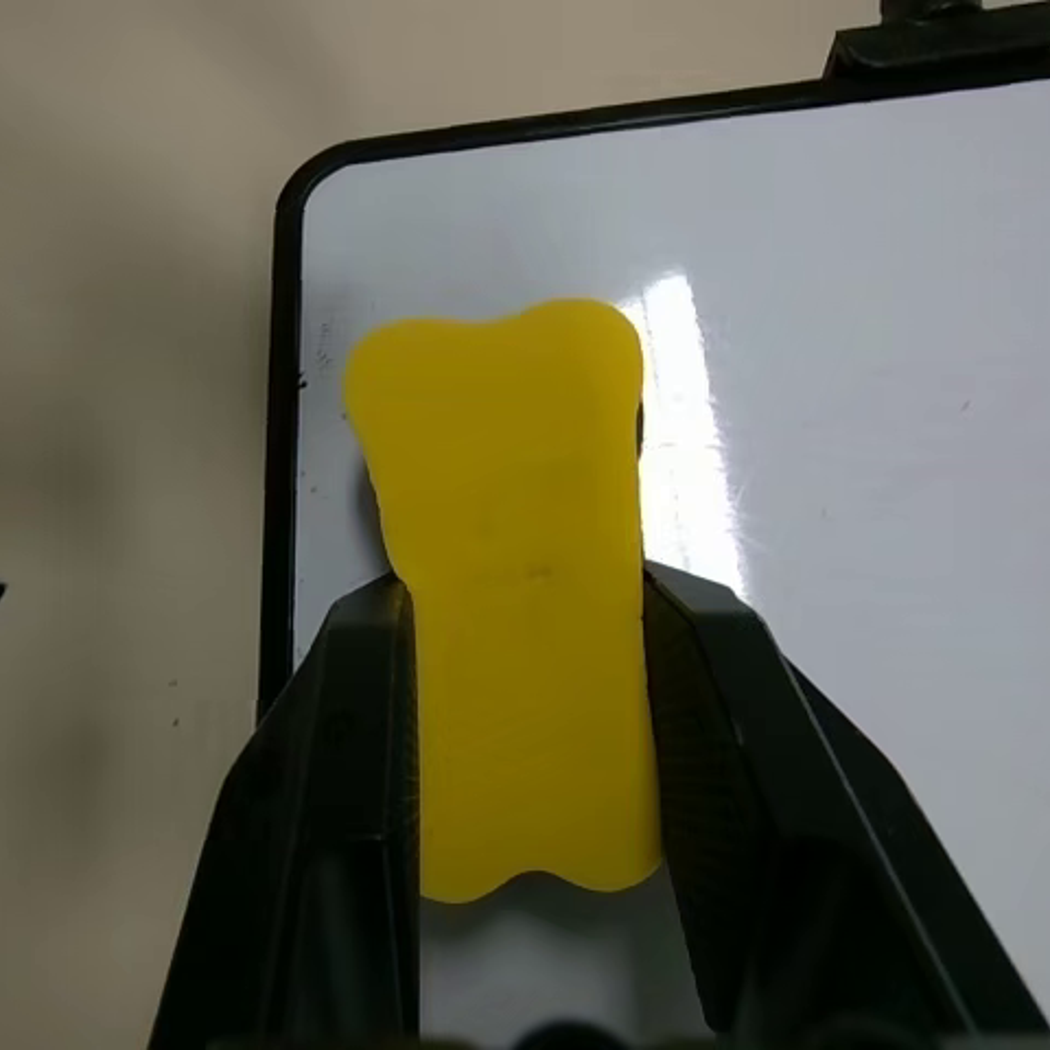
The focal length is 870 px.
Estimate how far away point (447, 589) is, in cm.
9.4
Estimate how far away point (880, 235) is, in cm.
12.8
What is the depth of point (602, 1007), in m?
0.10
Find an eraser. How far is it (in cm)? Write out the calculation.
Pixel: (515, 569)
Edge pixels: (489, 321), (530, 871)
Apparent size = √((530 − 489)² + (871 − 321)²) = 552 px
Physical size ≈ 6.0 cm
Depth = focal length × physical size / apparent size = 870 × 6.0 / 552 = 9.5 cm
